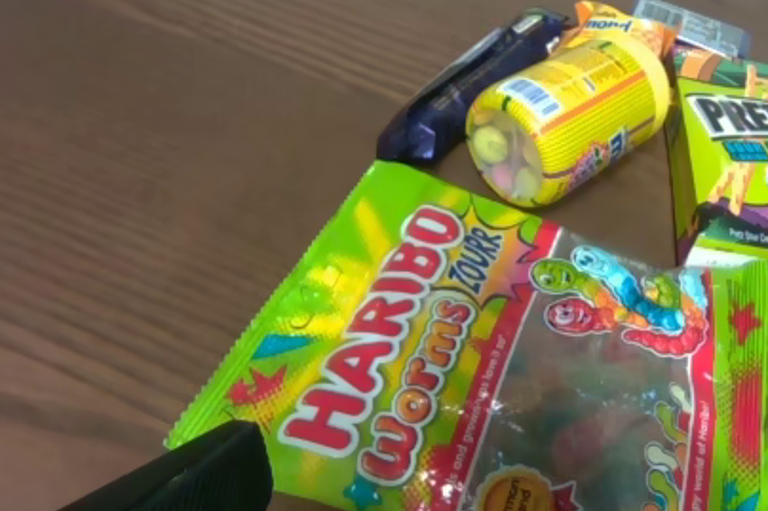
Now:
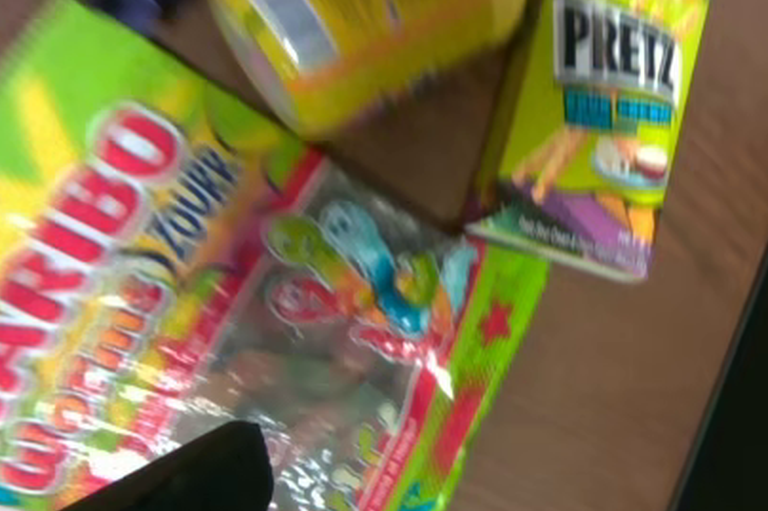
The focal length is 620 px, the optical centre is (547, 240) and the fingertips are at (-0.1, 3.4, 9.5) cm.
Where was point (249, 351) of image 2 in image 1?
[543, 351]
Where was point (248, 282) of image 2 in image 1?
[528, 304]
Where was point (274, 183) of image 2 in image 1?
[528, 242]
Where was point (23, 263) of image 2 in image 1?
[368, 305]
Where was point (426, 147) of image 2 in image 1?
[630, 221]
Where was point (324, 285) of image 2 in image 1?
[587, 302]
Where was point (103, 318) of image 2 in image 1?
[431, 328]
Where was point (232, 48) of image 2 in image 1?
[481, 170]
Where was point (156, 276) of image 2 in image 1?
[463, 300]
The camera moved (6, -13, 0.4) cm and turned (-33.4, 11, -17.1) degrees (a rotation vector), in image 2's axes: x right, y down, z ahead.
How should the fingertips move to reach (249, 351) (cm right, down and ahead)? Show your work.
Match in image 1: (543, 351)
Lens distortion: small
Corrected for the turn = (543, 351) rotated by (33.4, -11, 17.1) degrees = (439, -50)
Disparity in y = -50 − 351 = -401 px
Pixels from centre = -50 − 240 = -290 px
Depth = (focal length × move down − pixels from centre × move ahead) / disparity = (620 × (-13) − (-290) × 0.4) / (-401) = (-8060 − (-116)) / (-401) = -7944 / (-401) = 19.8 cm
Right of the camera = (x − centre x) × depth / focal length = (249 − 547) × 19.8 / 620 = -9.5 cm
Down from the camera = (y − centre y) × depth / focal length = (351 − 240) × 19.8 / 620 = 3.5 cm
Offset = (right, down, depth) − fingertips = (-9.5, 3.5, 19.8) − (-0.1, 3.4, 9.5) = (-9.4, 0.1, 10.3) cm
Between the fingers? no
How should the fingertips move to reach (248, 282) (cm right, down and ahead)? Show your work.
Match in image 1: (528, 304)
Lens distortion: small
Corrected for the turn = (528, 304) rotated by (33.4, -11, 17.1) degrees = (435, -113)
Disparity in y = -113 − 282 = -395 px
Pixels from centre = -113 − 240 = -353 px
Depth = (focal length × move down − pixels from centre × move ahead) / disparity = (620 × (-13) − (-353) × 0.4) / (-395) = (-8060 − (-141.2)) / (-395) = -7918.8 / (-395) = 20.0 cm
Right of the camera = (x − centre x) × depth / focal length = (248 − 547) × 20.0 / 620 = -9.6 cm
Down from the camera = (y − centre y) × depth / focal length = (282 − 240) × 20.0 / 620 = 1.4 cm
Offset = (right, down, depth) − fingertips = (-9.6, 1.4, 20.0) − (-0.1, 3.4, 9.5) = (-9.5, -2.0, 10.5) cm
Between the fingers? no
